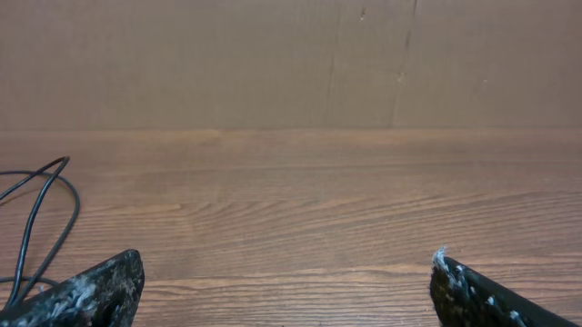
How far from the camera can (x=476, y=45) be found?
23.47 inches

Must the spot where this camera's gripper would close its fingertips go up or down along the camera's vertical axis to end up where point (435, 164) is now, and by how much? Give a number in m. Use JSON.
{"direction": "up", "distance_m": 0.032}

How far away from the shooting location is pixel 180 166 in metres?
0.47

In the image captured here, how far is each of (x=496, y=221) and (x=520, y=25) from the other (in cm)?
44.8

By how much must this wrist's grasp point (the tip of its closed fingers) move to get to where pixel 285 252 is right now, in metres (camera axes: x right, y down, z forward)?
(-0.006, 0.064, 0.228)

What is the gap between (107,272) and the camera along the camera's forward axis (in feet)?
0.25

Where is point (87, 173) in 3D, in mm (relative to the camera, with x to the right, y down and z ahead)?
(-309, 15, 443)

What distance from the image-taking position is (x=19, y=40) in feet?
1.63

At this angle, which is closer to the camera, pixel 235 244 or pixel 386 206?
pixel 235 244

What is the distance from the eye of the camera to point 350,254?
0.33 meters

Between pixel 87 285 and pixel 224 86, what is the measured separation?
54.2 cm

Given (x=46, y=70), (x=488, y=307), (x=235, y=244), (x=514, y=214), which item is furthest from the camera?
(x=46, y=70)

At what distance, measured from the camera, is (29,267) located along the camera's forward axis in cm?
29.1

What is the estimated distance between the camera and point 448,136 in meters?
0.62

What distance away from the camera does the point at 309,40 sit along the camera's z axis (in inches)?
21.79

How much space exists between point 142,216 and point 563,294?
0.47m

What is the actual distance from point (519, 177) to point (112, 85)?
738 millimetres

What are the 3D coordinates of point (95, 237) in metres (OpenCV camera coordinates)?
(-0.222, 0.083, 0.330)

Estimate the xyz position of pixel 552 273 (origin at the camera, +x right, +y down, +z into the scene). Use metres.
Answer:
(0.279, 0.118, 0.314)

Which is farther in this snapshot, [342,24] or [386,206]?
[342,24]

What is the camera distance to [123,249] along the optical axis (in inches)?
12.50

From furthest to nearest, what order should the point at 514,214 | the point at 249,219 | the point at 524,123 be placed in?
the point at 524,123, the point at 514,214, the point at 249,219

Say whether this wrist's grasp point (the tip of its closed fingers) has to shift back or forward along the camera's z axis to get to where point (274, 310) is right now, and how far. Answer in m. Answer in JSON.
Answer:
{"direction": "forward", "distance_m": 0.169}

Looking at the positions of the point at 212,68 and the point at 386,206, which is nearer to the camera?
the point at 386,206

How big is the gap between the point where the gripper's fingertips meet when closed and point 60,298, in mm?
59

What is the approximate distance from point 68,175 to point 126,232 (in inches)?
7.17

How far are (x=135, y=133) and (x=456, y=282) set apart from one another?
0.61 m
